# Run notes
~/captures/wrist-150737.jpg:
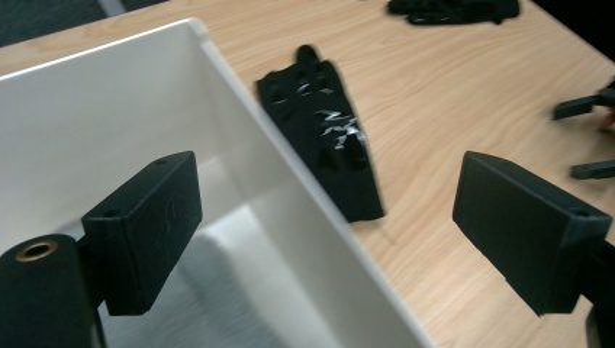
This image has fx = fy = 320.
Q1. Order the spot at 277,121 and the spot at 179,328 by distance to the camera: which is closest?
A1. spot at 179,328

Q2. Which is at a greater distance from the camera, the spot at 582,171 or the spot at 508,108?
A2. spot at 508,108

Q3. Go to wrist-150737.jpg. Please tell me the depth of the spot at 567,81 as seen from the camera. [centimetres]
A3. 43.3

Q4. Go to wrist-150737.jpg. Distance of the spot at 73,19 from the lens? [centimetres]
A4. 129.9

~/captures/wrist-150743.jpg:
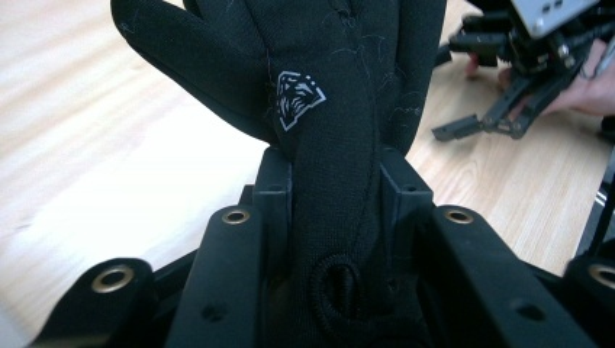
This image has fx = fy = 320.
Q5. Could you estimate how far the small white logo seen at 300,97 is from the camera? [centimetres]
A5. 9.5

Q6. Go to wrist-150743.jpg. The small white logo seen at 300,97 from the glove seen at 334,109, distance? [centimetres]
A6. 1.1

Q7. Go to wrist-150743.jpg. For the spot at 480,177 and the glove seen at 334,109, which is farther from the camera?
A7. spot at 480,177

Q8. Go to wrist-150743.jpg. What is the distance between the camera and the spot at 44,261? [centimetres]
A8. 21.7

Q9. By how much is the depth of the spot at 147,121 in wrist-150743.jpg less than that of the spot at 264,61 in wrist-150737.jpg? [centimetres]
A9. 9.4

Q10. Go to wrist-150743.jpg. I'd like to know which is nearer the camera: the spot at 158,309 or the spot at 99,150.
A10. spot at 158,309

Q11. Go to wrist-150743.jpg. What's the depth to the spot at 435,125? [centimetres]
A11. 32.8

